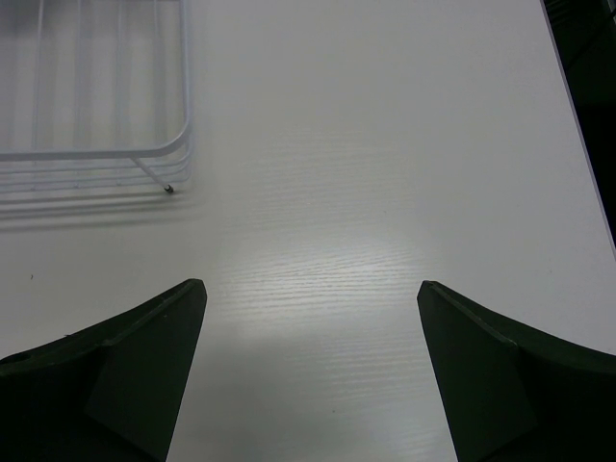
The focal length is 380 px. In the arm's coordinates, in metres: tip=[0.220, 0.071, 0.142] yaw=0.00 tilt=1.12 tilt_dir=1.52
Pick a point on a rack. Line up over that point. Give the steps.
Rack: at (94, 98)
Spot straight below the gripper: (291, 314)
Error right in the picture: about -0.171 m
Error up in the picture: about 0.181 m
Picture right, in the arm's axes = (cos(yaw), sin(yaw)) = (cos(0.00), sin(0.00)) = (1.000, 0.000)
Picture up, in the arm's axes = (-sin(yaw), cos(yaw)) = (0.000, 1.000)
Move = error right * picture right + error up * picture up = -0.171 * (1.000, 0.000) + 0.181 * (0.000, 1.000) = (-0.171, 0.181) m
New position = tip + move = (0.220, 0.071) + (-0.171, 0.181) = (0.049, 0.252) m
Length of the move = sqrt((-0.171)^2 + 0.181^2) = 0.249 m
Lined up to begin with (within 0.02 m)? 0.249 >= 0.02, so no
